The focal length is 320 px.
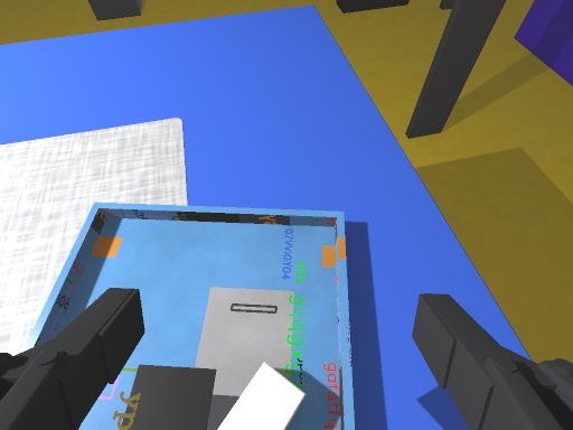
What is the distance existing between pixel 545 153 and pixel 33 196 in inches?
72.71

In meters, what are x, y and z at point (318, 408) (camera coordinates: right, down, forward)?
(0.020, 0.120, 0.200)

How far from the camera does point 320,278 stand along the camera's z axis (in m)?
0.25

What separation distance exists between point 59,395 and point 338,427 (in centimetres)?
16.7

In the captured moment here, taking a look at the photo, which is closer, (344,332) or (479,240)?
(344,332)

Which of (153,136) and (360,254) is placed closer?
(360,254)

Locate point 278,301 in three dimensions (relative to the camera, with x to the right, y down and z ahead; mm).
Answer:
(-6, 64, 238)

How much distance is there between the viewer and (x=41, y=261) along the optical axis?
26.3 centimetres

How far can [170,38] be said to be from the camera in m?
0.46

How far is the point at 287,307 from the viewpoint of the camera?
0.774 feet

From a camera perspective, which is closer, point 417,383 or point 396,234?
point 417,383

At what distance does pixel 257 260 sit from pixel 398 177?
0.16 m

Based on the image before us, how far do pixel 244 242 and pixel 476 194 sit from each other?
1.36 meters

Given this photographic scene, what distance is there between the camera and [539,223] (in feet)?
4.12

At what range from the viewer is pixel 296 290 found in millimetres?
243

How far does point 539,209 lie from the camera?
50.86 inches

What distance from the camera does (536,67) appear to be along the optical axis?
1837 mm
